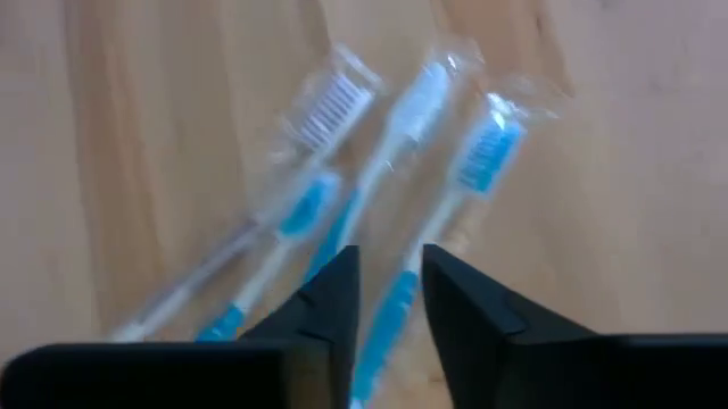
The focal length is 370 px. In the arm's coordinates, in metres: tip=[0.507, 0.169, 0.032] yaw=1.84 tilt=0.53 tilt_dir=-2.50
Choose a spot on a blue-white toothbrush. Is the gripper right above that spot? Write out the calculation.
Blue-white toothbrush: at (418, 109)
Going straight down, the gripper lands at: (407, 260)
Error right in the picture ≈ 0.005 m
Error up in the picture ≈ 0.059 m
Picture right, in the arm's axes = (cos(yaw), sin(yaw)) = (cos(1.84), sin(1.84)) = (-0.266, 0.964)
Picture up, in the arm's axes = (-sin(yaw), cos(yaw)) = (-0.964, -0.266)
Move = error right × picture right + error up × picture up = 0.005 × (-0.266, 0.964) + 0.059 × (-0.964, -0.266) = (-0.058, -0.011) m
Goal = tip + move = (0.507, 0.169) + (-0.058, -0.011) = (0.449, 0.158) m
Distance to move = √((-0.058)² + (-0.011)²) = 0.059 m
Lined up (within 0.02 m)? 0.059 ≥ 0.02, so no
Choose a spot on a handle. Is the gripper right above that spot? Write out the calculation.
Handle: at (390, 318)
Going straight down, the gripper lands at: (407, 260)
Error right in the picture ≈ -0.007 m
Error up in the picture ≈ -0.021 m
Picture right, in the arm's axes = (cos(yaw), sin(yaw)) = (cos(1.84), sin(1.84)) = (-0.266, 0.964)
Picture up, in the arm's axes = (-sin(yaw), cos(yaw)) = (-0.964, -0.266)
Move = error right × picture right + error up × picture up = -0.007 × (-0.266, 0.964) + (-0.021) × (-0.964, -0.266) = (0.022, -0.001) m
Goal = tip + move = (0.507, 0.169) + (0.022, -0.001) = (0.529, 0.168) m
Distance to move = √(0.022² + (-0.001)²) = 0.022 m
Lined up (within 0.02 m)? 0.022 ≥ 0.02, so no
